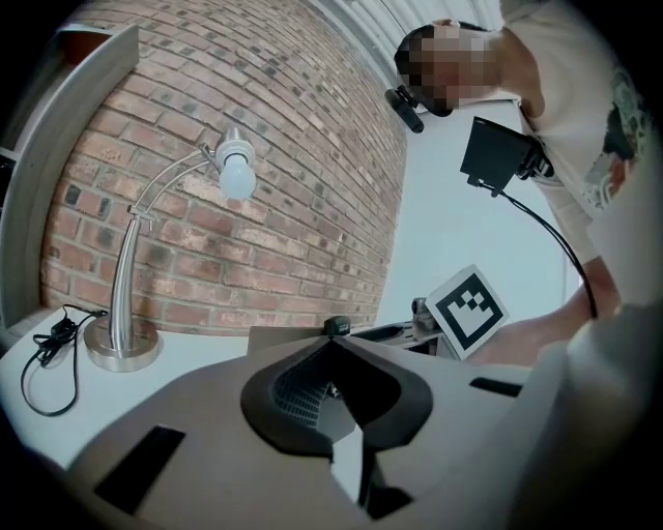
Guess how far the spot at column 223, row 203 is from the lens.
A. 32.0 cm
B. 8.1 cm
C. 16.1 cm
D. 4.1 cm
A
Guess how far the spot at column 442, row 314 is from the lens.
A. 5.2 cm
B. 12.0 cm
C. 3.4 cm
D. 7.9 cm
B
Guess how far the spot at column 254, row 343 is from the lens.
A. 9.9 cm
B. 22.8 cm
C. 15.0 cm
C
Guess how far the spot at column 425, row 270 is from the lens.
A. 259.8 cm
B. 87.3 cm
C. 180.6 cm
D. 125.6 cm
B
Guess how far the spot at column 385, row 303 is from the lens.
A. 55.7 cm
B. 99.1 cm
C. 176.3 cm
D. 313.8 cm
B
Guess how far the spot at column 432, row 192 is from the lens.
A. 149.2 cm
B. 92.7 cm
B
